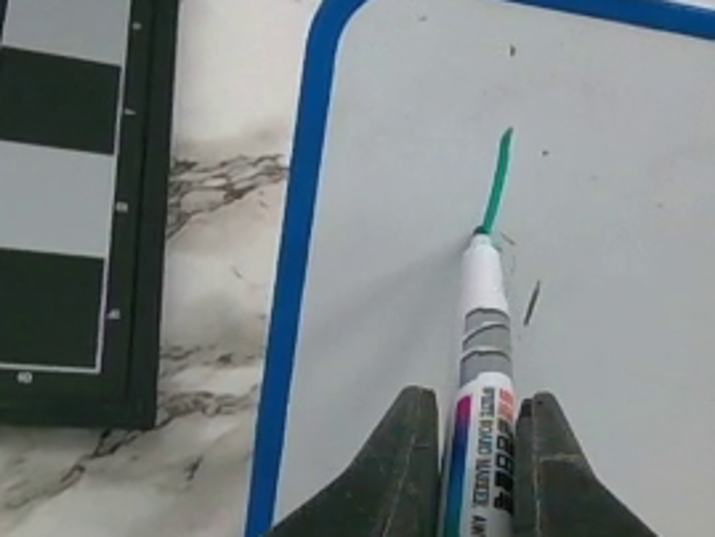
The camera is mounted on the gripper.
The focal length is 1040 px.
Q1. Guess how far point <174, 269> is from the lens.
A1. About 33.9 cm.

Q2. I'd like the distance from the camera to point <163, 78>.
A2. About 34.9 cm.

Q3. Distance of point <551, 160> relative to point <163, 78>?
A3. About 17.3 cm.

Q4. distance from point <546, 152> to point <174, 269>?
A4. About 15.9 cm.

